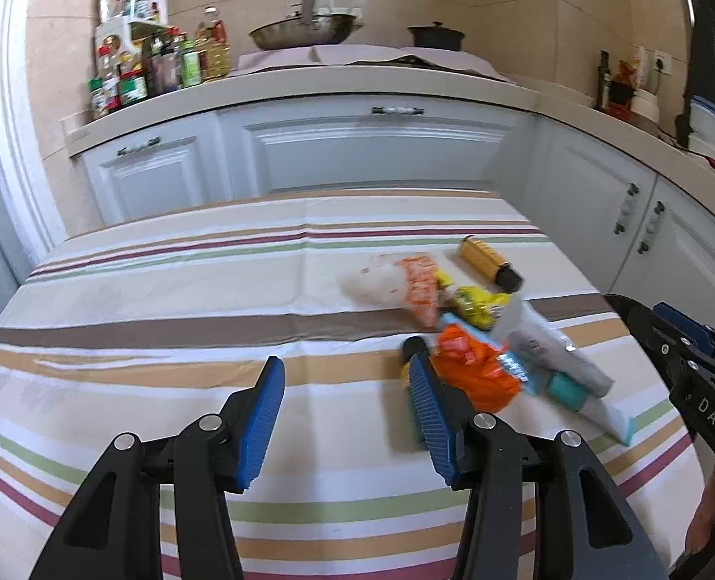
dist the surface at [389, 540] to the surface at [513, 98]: 0.854 m
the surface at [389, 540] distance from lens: 0.112 m
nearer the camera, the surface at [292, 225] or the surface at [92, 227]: the surface at [292, 225]
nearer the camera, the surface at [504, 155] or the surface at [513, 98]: the surface at [513, 98]
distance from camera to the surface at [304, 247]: 0.303 m
